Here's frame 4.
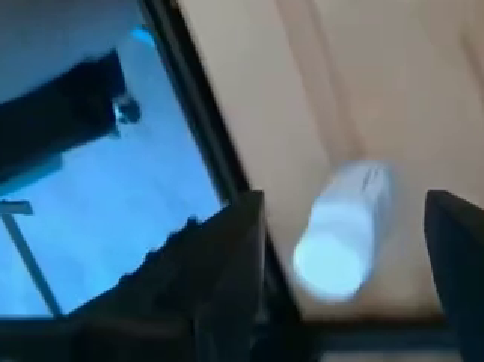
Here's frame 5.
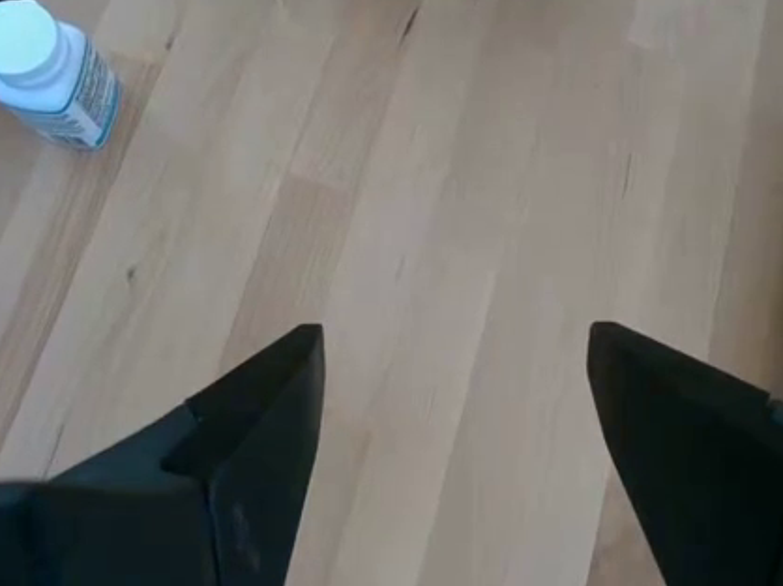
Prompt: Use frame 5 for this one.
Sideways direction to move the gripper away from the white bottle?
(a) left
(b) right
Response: (b) right

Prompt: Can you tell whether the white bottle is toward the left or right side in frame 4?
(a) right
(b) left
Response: (a) right

